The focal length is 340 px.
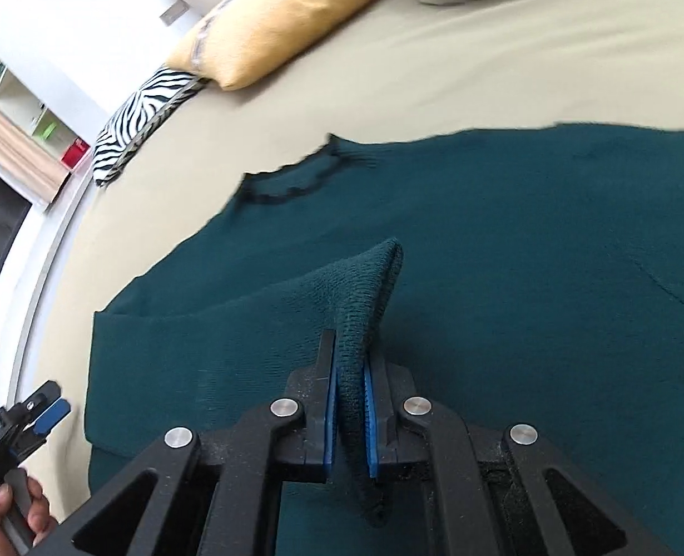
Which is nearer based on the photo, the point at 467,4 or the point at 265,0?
the point at 467,4

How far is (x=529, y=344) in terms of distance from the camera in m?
0.143

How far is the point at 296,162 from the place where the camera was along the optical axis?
29.9cm

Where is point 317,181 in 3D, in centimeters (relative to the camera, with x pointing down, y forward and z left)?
(-7.8, 27.0, 2.0)

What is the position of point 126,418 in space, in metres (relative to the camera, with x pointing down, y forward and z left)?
(0.118, 0.225, 0.176)

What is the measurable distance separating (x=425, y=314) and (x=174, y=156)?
0.486m

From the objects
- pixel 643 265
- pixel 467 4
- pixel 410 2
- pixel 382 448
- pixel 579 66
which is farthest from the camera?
pixel 410 2

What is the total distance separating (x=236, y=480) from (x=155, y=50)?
92.11 inches

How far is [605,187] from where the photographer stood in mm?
153

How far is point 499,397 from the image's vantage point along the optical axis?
128 mm

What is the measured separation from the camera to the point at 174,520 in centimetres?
4.8

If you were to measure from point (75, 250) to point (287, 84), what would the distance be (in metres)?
0.567

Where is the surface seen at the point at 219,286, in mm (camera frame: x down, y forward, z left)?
(8, 268, 99)

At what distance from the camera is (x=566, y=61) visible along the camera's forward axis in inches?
8.22

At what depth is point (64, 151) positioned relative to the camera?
6.077ft

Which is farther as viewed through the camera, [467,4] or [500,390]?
[467,4]

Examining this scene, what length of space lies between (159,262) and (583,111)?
0.415m

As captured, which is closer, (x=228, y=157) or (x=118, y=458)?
(x=118, y=458)

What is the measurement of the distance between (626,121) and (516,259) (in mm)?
148

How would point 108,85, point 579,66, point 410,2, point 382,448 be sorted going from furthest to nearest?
point 108,85 → point 410,2 → point 579,66 → point 382,448

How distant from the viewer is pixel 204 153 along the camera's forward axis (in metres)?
0.424

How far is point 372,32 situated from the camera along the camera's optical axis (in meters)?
0.384

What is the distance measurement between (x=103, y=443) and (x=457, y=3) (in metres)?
0.641
